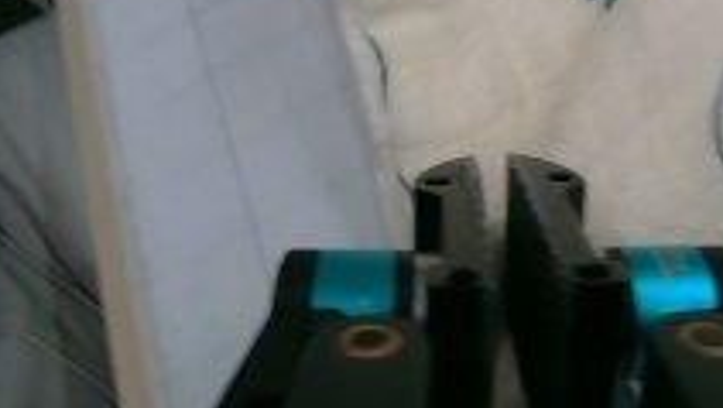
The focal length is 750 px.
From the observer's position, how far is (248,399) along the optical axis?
69 millimetres

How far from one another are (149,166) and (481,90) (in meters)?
0.08

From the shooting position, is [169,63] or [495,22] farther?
[169,63]

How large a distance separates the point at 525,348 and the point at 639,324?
0.02m

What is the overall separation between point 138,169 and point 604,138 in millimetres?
110

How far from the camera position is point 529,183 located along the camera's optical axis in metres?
0.10

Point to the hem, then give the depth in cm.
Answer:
[351,8], 16.8 cm

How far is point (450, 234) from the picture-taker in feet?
0.29

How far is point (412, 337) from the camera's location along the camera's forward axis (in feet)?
0.23

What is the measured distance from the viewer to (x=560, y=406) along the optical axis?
81 millimetres

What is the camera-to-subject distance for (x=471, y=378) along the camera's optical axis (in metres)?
0.08

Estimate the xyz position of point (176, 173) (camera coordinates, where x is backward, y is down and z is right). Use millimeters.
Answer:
(-178, -7, -43)

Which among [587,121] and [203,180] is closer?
[587,121]

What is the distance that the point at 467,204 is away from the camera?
0.319 ft

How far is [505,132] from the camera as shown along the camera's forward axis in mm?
140

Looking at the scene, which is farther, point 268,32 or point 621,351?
point 268,32

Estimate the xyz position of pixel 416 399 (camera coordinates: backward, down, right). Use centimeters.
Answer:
(-6.1, 1.6, 0.5)
